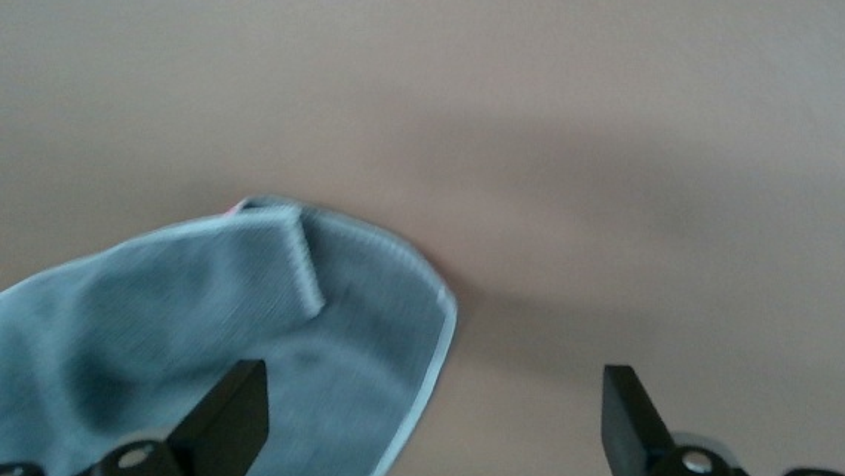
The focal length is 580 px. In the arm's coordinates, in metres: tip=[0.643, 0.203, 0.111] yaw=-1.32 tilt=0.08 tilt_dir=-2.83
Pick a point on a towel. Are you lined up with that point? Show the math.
Towel: pixel (223, 329)
Spot straight below the gripper: (451, 250)
Offset right in the image ≈ -0.103 m
Offset up in the image ≈ -0.029 m
Image right, in the arm's axes = (cos(yaw), sin(yaw)) = (cos(-1.32), sin(-1.32)) = (0.248, -0.969)
Image up, in the arm's axes = (-sin(yaw), cos(yaw)) = (0.969, 0.248)
Move = offset right × image right + offset up × image up = -0.103 × (0.248, -0.969) + (-0.029) × (0.969, 0.248) = (-0.054, 0.093) m
Target = tip + move = (0.643, 0.203) + (-0.054, 0.093) = (0.589, 0.296) m
Distance to move = √((-0.054)² + 0.093²) = 0.108 m
Lined up (within 0.02 m)? 0.108 ≥ 0.02, so no
